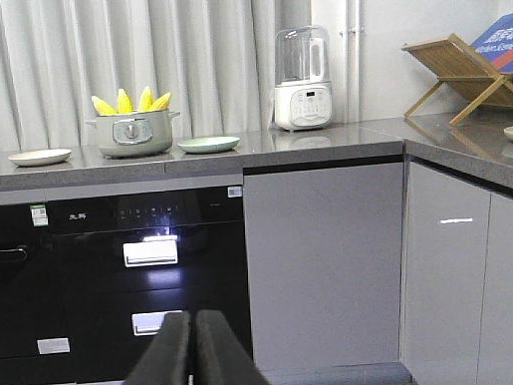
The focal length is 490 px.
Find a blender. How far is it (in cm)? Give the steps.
Pixel: (303, 81)
Edges: (275, 78), (329, 78)
Size in the image = 329 − 275 = 54 px
Actual size ≈ 21.5 cm
Depth = focal length × actual size ÷ size in the image = 490 × 21.5 ÷ 54 = 195.1 cm
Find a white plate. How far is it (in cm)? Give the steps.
Pixel: (40, 156)
Edges: (9, 160), (70, 156)
Size in the image = √((70 − 9)² + (160 − 156)²) = 61 px
Actual size ≈ 18.3 cm
Depth = focal length × actual size ÷ size in the image = 490 × 18.3 ÷ 61 = 147.0 cm
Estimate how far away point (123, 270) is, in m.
1.53
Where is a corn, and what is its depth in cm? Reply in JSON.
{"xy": [126, 102], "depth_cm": 165.6}
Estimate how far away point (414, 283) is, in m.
1.43
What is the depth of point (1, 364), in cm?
161.6
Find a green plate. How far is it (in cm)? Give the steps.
Pixel: (209, 145)
Edges: (180, 147), (238, 142)
Size in the image = √((238 − 180)² + (147 − 142)²) = 58 px
Actual size ≈ 17.9 cm
Depth = focal length × actual size ÷ size in the image = 490 × 17.9 ÷ 58 = 151.2 cm
